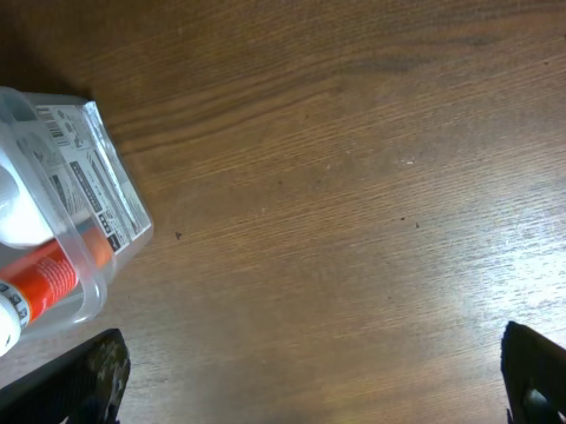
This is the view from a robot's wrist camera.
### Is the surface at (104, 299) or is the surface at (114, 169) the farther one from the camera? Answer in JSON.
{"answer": "surface at (114, 169)"}

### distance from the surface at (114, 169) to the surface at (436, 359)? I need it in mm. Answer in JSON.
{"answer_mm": 281}

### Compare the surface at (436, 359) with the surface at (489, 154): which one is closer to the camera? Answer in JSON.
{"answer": "surface at (489, 154)"}

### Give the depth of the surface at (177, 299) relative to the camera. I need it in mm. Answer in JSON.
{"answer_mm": 310}

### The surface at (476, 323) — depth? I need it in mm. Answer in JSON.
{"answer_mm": 289}

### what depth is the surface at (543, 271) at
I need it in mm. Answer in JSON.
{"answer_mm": 271}

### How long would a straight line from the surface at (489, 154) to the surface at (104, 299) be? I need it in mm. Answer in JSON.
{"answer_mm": 254}

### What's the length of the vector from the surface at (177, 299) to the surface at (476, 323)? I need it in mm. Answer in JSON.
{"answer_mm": 236}

